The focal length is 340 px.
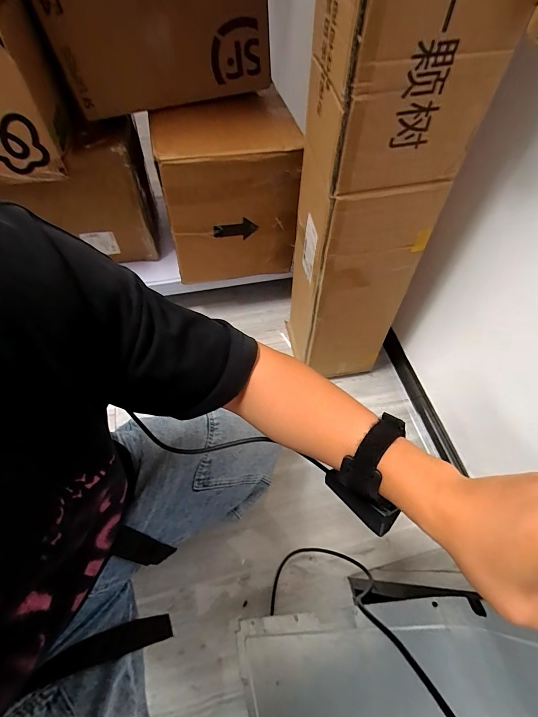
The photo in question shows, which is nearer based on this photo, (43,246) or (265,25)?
(43,246)

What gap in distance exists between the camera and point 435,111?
0.433m

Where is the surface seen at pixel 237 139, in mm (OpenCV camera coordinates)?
(-62, -430, 676)

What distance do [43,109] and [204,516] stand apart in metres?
0.726

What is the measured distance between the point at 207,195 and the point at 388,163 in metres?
0.388

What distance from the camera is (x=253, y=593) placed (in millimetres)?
694

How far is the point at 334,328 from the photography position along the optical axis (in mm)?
781

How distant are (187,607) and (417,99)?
908mm

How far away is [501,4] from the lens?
14.61 inches

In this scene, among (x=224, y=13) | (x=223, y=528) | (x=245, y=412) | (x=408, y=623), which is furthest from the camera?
(x=223, y=528)

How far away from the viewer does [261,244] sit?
0.852 metres

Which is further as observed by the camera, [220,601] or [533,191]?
[220,601]

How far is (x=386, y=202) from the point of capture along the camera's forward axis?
1.724 ft

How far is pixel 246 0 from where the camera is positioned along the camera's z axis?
0.588m

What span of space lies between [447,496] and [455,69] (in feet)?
1.502

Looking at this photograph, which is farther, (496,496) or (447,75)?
(447,75)

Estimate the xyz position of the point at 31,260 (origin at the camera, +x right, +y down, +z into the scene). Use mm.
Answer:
(-150, -62, 217)

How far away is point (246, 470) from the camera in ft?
1.953

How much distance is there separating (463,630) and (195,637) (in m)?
0.527

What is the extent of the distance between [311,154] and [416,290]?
471 mm

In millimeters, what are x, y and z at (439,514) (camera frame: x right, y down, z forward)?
(120, 109, 241)

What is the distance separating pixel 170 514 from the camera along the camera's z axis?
1.596 ft

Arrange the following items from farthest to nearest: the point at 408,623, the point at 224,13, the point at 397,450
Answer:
the point at 224,13, the point at 408,623, the point at 397,450
